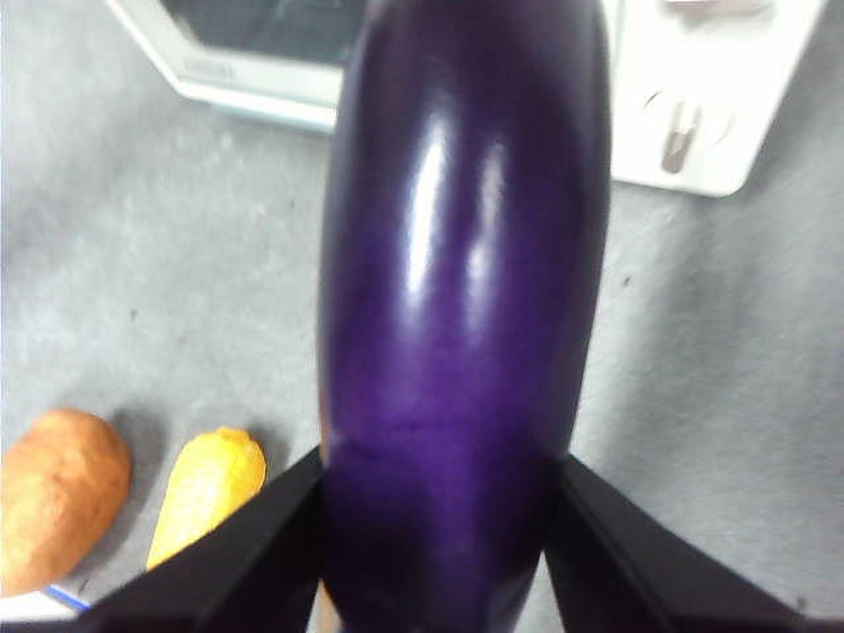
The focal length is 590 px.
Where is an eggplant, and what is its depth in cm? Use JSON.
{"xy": [464, 230], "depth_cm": 7.0}
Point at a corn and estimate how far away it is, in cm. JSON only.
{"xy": [218, 474], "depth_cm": 29.8}
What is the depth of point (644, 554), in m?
0.077
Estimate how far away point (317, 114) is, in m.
0.380
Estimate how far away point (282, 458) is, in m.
0.328
